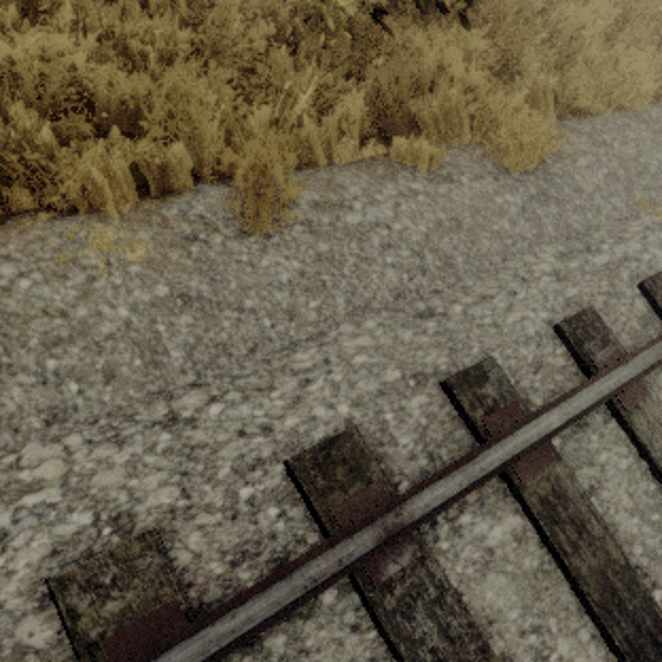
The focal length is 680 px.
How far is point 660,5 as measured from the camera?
7797 millimetres

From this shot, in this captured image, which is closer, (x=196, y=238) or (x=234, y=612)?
(x=234, y=612)

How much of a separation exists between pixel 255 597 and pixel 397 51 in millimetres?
4585

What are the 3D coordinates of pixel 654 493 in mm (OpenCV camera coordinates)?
(1926, 966, 3846)

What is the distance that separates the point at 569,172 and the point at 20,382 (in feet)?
14.2

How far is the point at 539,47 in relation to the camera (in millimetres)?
6600

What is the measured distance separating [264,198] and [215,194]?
0.40 meters

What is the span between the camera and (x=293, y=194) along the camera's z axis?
143 inches

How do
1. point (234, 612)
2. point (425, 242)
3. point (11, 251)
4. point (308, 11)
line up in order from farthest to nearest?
1. point (308, 11)
2. point (425, 242)
3. point (11, 251)
4. point (234, 612)

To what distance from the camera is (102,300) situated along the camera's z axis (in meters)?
3.30

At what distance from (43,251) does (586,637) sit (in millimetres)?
3245

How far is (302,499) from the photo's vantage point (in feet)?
9.82

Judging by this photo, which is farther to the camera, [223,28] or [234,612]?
[223,28]

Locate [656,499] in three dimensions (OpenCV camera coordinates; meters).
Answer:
(1.93, 1.00, 3.82)

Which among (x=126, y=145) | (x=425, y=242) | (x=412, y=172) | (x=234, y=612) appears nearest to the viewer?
(x=234, y=612)

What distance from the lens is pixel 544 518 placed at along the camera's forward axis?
11.1ft

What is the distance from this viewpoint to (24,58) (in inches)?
153

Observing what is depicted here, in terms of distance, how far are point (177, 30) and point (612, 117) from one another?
13.1 ft

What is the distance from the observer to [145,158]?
163 inches

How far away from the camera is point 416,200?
4535mm

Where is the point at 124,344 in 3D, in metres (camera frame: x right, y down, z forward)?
(-0.94, 0.07, 3.22)

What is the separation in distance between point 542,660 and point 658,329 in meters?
2.59

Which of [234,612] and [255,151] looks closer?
[234,612]
